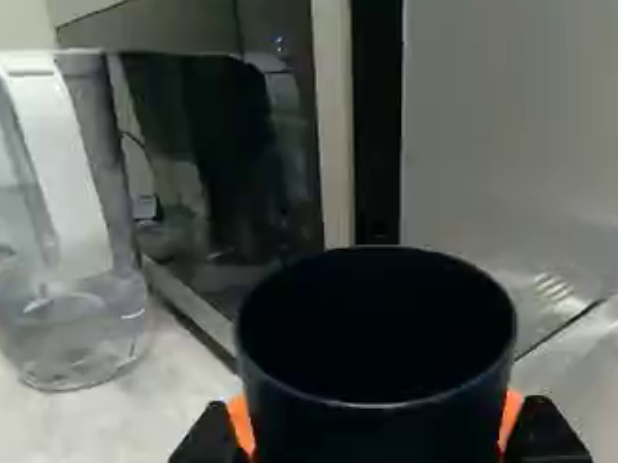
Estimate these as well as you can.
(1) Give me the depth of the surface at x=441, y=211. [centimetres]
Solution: 23.0 cm
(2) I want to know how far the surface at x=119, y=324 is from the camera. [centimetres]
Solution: 40.0 cm
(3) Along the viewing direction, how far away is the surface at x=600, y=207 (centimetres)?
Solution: 35.2 cm
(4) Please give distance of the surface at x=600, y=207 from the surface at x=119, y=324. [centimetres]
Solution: 42.0 cm
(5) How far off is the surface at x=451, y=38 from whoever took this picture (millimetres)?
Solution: 206 mm
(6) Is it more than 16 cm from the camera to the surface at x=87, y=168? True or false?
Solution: true
